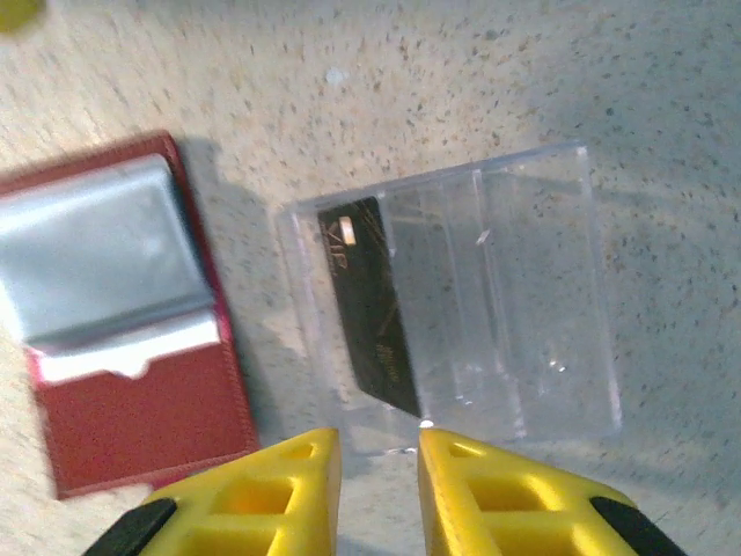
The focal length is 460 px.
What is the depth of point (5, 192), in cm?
20.8
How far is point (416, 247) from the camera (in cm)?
21.2
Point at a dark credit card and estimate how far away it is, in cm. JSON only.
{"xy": [372, 308], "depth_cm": 17.9}
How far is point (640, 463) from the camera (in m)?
0.226
